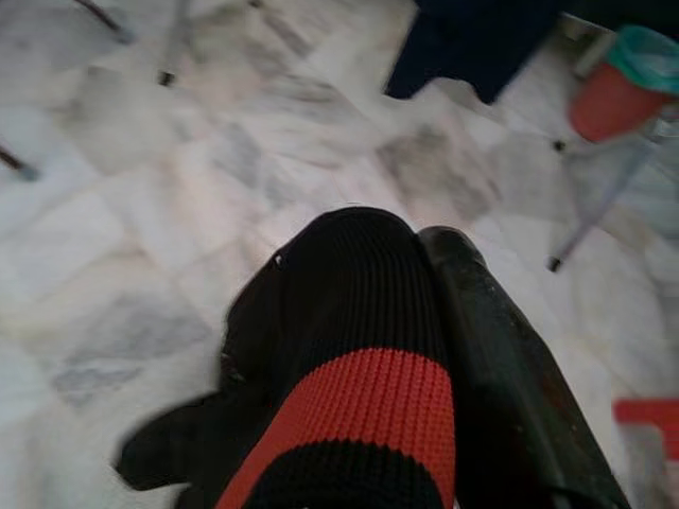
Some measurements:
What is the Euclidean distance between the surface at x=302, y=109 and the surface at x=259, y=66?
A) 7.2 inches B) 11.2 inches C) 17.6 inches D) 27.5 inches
A
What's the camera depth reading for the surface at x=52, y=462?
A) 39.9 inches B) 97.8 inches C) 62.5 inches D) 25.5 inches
D
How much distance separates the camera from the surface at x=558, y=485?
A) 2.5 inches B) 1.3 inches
A
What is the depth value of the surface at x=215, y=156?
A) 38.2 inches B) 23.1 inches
A
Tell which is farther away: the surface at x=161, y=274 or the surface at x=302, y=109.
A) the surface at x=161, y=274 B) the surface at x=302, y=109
B
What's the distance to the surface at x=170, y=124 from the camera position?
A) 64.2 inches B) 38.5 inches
B
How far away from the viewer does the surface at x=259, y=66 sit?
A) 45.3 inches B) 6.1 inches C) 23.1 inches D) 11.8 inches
A
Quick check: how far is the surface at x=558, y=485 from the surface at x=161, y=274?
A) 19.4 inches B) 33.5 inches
B
